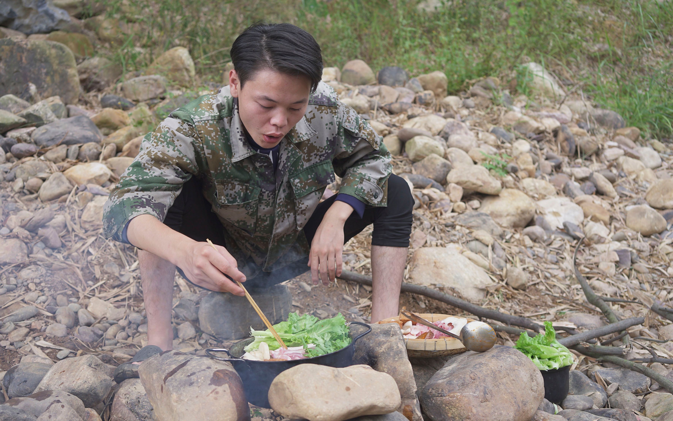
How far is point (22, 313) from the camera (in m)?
2.855
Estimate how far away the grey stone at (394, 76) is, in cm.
600.0
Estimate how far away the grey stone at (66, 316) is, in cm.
291.2
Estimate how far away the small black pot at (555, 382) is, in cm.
240.6
